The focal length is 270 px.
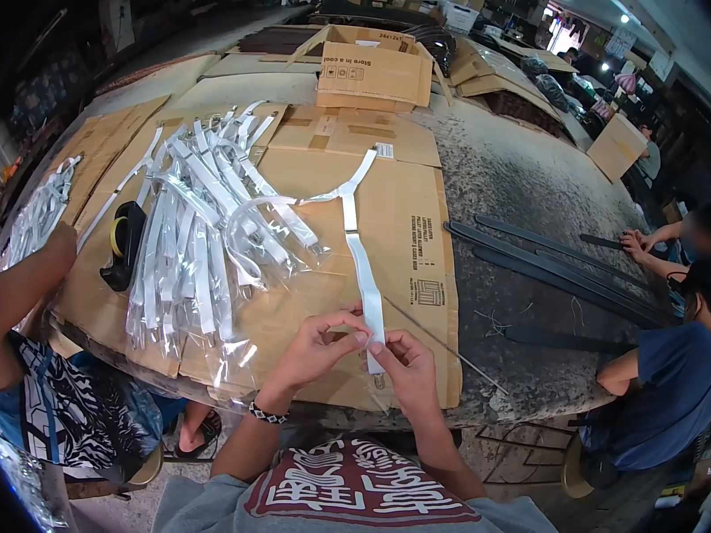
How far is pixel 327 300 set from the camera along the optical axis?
50.2cm

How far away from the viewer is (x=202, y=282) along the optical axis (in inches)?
17.77

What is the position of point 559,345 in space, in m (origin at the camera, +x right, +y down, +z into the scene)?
(0.492, 0.191, 0.508)

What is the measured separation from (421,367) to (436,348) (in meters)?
0.157

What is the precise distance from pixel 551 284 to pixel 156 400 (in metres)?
1.015

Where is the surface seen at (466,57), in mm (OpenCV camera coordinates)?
(600, -1195, 1112)

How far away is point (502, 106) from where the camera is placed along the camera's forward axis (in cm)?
97.6

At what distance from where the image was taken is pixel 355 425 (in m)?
0.406

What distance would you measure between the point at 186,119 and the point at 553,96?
2176 mm

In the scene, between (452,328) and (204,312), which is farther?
(452,328)

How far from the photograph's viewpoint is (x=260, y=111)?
735 mm

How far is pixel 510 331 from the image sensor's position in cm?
51.2

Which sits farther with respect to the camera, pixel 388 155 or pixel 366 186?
pixel 388 155

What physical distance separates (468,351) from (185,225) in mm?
640

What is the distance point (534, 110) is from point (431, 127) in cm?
66.3

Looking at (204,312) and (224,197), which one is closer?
(204,312)

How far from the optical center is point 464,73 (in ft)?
3.528

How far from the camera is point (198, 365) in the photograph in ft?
1.327

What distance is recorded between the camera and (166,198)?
19.86 inches

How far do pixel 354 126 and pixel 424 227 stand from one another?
41.7 centimetres

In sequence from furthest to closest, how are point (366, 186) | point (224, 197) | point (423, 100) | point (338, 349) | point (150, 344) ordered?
point (423, 100) > point (366, 186) > point (224, 197) > point (150, 344) > point (338, 349)

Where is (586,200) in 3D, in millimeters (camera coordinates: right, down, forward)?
(983, -293, 833)

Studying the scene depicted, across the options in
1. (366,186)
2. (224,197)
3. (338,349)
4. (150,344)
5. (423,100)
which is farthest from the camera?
(423,100)
